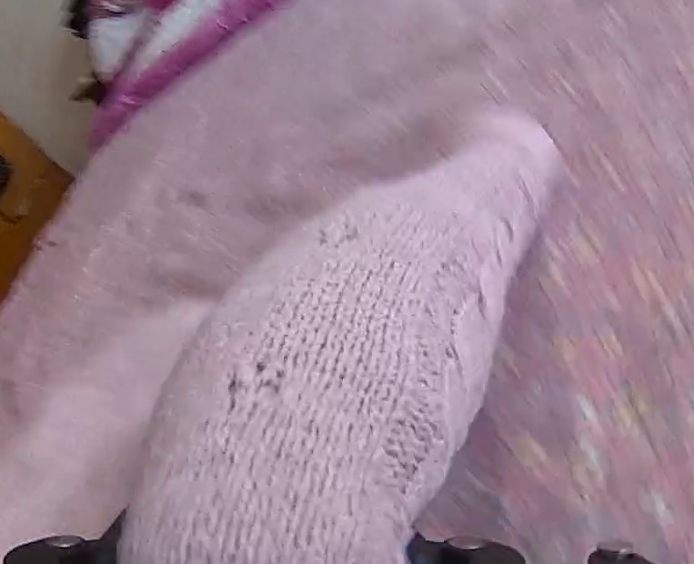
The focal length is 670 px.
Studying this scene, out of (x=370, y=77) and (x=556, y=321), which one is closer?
(x=556, y=321)

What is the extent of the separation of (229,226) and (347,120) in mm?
117

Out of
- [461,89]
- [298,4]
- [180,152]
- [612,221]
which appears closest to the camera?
[612,221]

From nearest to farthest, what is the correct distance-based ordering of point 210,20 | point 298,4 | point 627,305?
1. point 627,305
2. point 298,4
3. point 210,20

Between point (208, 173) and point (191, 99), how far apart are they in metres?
0.39

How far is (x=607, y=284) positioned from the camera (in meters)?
0.21

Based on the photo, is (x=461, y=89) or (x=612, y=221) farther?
(x=461, y=89)

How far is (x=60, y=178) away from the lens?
8.454ft

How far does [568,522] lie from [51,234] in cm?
107.3

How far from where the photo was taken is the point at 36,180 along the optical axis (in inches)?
97.38

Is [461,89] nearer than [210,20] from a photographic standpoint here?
Yes

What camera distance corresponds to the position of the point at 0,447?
52.2 centimetres

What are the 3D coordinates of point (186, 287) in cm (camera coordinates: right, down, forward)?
(-11.3, 0.3, 47.3)

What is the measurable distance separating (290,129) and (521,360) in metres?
0.39

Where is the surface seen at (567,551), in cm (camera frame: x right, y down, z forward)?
(5.5, 6.3, 14.9)

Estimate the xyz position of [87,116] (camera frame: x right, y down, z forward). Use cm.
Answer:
(-97.5, -65.4, 243.1)

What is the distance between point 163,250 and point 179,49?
73.9 centimetres

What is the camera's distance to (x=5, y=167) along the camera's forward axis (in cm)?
228.0

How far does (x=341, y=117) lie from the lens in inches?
19.21

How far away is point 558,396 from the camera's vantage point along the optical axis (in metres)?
0.19

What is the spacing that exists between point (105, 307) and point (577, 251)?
0.46 metres

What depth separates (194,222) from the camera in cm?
57.3

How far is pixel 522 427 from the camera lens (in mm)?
186
